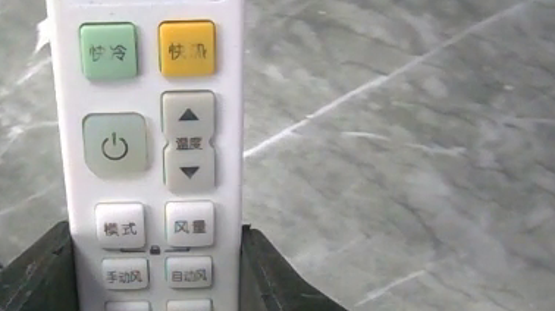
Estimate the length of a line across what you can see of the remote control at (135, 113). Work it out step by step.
True span ≈ 3.5 cm
Edges: (57, 113), (242, 113)
Apparent span = 242 - 57 = 185 px
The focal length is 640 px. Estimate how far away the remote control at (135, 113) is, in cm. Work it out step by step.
Distance = focal length * true span / apparent span = 640 * 3.5 / 185 = 12.1 cm
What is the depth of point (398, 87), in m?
0.250
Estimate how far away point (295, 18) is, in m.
0.263
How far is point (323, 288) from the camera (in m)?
0.269
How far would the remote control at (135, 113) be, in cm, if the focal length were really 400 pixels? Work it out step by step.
Distance = focal length * true span / apparent span = 400 * 3.5 / 185 = 7.6 cm
